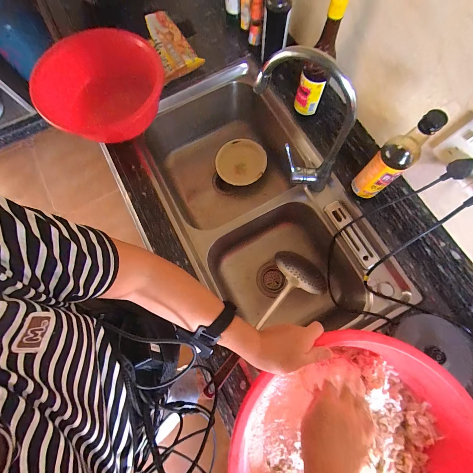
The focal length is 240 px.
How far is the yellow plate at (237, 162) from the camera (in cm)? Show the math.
Endpoints: (214, 162), (267, 162)
Real span: about 17.7 cm
Span in the image = 267 - 214 = 53 px
Depth = focal length * real span / span in the image = 240 * 17.7 / 53 = 80.2 cm
